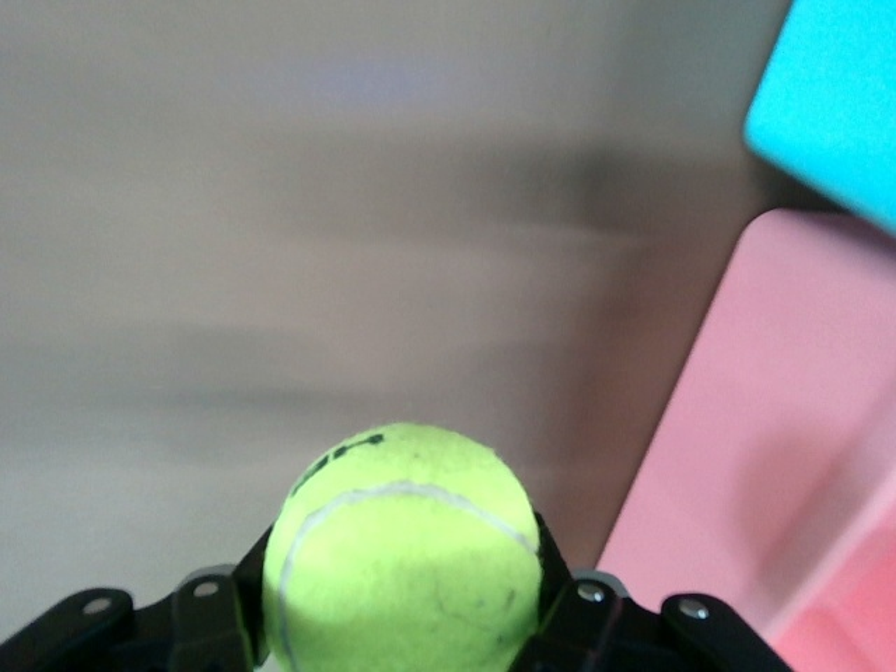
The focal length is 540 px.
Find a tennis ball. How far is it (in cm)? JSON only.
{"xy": [402, 567], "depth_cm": 10.4}
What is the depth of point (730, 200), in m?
0.187
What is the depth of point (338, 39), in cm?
14.2
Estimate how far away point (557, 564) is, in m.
0.124
